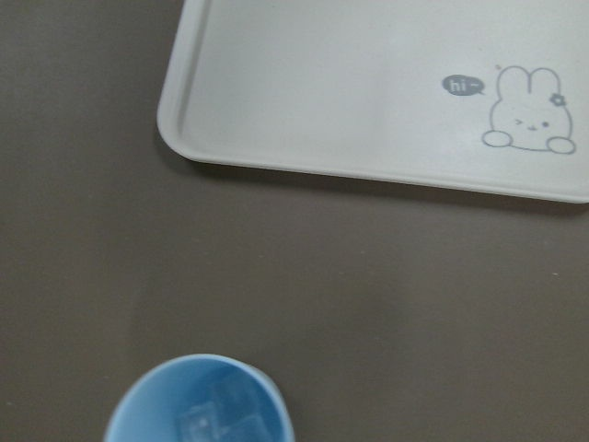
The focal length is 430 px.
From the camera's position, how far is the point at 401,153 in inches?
11.18

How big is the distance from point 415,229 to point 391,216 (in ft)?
0.056

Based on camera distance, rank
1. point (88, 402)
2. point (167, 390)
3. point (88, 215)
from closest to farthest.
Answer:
point (167, 390) < point (88, 402) < point (88, 215)

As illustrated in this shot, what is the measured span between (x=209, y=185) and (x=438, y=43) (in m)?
0.191

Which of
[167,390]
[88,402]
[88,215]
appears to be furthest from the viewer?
[88,215]

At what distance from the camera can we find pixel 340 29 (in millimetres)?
310

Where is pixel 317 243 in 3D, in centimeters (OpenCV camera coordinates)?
(1.4, 1.5, 27.3)

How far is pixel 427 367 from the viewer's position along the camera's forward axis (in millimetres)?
252

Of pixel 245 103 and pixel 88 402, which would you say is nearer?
pixel 88 402

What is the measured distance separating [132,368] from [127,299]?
42 mm

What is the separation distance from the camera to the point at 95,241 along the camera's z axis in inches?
11.03

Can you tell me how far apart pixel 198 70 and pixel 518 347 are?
0.916ft

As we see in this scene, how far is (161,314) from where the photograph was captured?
267mm

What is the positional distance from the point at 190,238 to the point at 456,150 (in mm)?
184

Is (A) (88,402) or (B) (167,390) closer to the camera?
(B) (167,390)

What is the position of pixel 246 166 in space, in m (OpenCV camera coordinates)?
(-0.033, -0.035, 0.281)

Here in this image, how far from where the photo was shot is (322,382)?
0.252 m

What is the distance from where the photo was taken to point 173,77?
30.1 cm

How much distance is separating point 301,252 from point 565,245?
165 mm

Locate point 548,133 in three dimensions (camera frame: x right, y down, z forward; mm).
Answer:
(168, -58, 282)

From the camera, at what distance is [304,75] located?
302mm

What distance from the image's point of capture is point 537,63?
0.296 meters
